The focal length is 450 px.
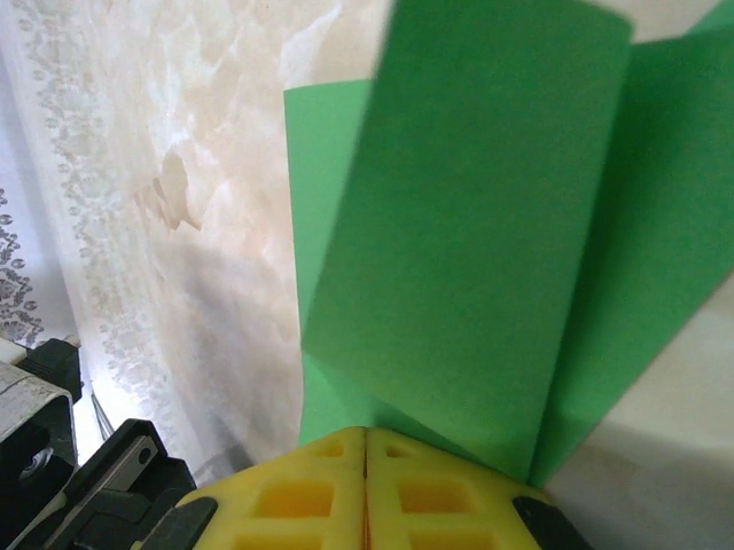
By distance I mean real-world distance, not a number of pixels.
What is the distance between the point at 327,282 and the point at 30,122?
0.583m

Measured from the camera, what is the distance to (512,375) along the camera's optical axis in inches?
2.55

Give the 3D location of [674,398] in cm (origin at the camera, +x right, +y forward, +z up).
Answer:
(3.4, 4.9, -1.3)

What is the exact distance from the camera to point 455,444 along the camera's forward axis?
76mm

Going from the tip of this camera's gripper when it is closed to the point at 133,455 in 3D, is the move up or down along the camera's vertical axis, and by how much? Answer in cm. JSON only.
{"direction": "down", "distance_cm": 3.1}

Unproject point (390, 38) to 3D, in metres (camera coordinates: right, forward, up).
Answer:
(0.003, 0.067, 0.036)

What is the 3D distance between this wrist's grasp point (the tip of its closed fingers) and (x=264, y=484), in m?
0.030

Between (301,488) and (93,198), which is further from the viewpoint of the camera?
(93,198)

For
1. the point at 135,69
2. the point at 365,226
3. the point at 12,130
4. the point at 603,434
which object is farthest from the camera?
the point at 12,130

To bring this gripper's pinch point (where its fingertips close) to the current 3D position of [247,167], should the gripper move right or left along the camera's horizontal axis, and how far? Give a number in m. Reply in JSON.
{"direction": "left", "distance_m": 0.031}

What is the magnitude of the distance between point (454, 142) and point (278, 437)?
112 millimetres

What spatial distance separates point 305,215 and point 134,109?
0.125 m

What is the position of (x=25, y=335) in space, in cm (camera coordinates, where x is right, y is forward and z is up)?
(-46.6, 60.8, -7.5)

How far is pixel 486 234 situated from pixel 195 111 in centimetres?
10.5

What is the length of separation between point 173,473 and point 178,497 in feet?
0.127

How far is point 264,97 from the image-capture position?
9.9cm

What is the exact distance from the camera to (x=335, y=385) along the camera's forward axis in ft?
0.329

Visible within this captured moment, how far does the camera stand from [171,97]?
142mm

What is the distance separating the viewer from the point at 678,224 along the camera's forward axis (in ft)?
0.147

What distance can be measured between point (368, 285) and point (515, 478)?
39mm

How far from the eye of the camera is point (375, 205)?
76 millimetres

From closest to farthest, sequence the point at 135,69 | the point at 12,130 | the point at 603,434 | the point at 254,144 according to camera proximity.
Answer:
the point at 603,434, the point at 254,144, the point at 135,69, the point at 12,130

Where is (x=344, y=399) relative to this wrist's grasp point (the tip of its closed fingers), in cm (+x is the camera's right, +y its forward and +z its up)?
(-0.6, 0.6, 0.9)

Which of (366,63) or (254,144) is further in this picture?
(254,144)

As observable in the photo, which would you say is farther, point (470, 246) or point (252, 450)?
point (252, 450)

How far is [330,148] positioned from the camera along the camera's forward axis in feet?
0.268

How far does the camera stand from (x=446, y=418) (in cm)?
7.6
